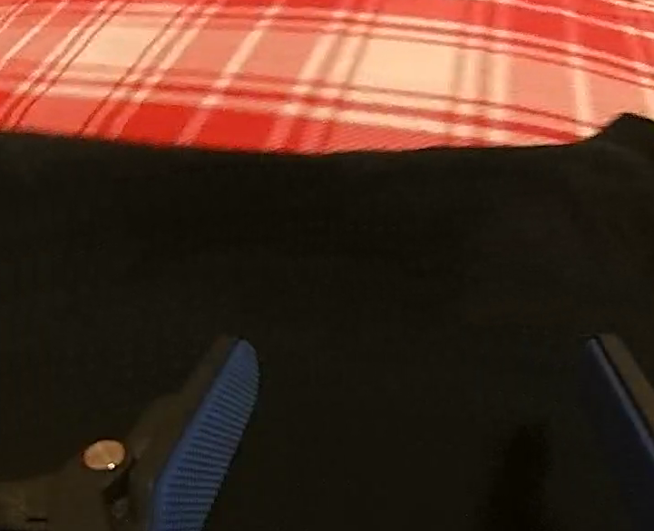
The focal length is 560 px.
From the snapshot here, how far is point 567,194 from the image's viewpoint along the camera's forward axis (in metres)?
0.16

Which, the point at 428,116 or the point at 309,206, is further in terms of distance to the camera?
the point at 428,116

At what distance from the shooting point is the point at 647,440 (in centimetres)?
7.2

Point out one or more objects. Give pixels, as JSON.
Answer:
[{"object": "black fabric pants", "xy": [268, 272]}]

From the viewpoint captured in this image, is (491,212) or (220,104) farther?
(220,104)

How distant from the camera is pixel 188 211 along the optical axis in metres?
0.16

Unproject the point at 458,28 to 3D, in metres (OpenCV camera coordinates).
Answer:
(0.066, -0.122, 0.261)

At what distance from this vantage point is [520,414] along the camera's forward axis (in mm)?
132

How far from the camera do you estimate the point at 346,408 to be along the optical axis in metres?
0.14

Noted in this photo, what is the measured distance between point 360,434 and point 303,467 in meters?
0.02

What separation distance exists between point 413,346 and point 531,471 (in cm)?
4.5

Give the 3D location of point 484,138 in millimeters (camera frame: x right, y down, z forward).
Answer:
(62, -50, 210)

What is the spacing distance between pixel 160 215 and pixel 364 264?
6.2 centimetres

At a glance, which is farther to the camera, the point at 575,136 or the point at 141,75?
the point at 141,75

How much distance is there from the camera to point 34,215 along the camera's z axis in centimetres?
16.3

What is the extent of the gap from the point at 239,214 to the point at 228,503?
3.14 inches

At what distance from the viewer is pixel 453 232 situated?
0.509 ft

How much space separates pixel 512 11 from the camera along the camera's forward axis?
0.893ft
